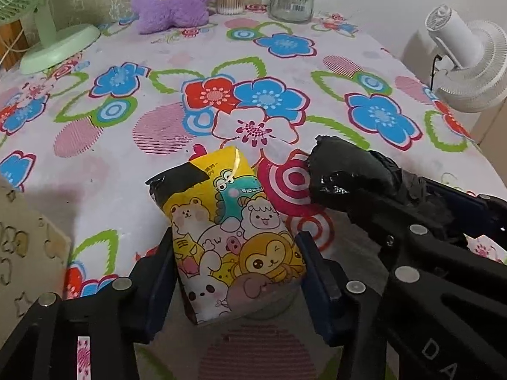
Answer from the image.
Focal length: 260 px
1. Determine whether the yellow cartoon-animal tissue pack at [237, 257] is wider than 70mm.
1) Yes 2) No
2) No
